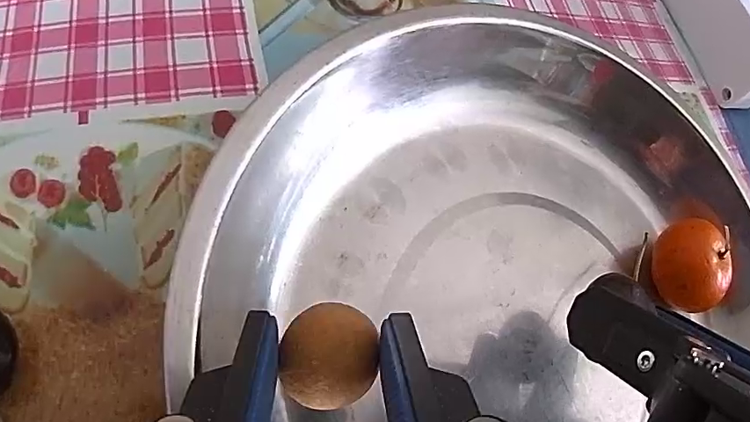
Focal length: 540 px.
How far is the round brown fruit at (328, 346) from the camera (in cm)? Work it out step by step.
Physical size ≈ 2.7 cm
Edges: (328, 302), (328, 411)
Apparent size = 411 − 302 = 109 px
Distance = focal length × physical size / apparent size = 540 × 2.7 / 109 = 13.4 cm
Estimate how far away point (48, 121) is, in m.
0.167
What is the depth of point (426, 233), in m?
0.180
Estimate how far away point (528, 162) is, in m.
0.200
